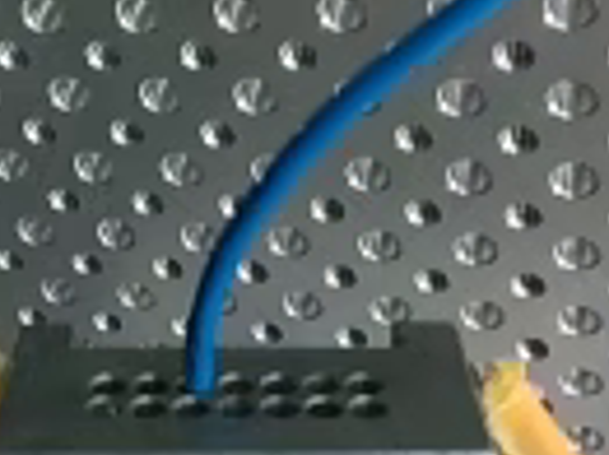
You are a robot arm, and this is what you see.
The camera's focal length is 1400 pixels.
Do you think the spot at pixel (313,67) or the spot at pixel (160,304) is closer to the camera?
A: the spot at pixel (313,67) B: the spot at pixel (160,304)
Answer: A
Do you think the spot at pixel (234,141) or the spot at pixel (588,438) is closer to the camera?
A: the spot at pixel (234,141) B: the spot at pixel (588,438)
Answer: A
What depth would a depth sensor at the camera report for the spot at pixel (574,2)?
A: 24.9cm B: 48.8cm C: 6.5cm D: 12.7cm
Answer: A
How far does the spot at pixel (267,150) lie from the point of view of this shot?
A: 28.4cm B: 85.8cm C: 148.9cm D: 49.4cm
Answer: A
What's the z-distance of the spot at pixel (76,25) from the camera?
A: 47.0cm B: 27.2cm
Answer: B
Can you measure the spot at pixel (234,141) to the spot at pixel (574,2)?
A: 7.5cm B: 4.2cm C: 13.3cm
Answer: A
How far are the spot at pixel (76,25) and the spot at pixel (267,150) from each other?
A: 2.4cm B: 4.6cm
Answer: B
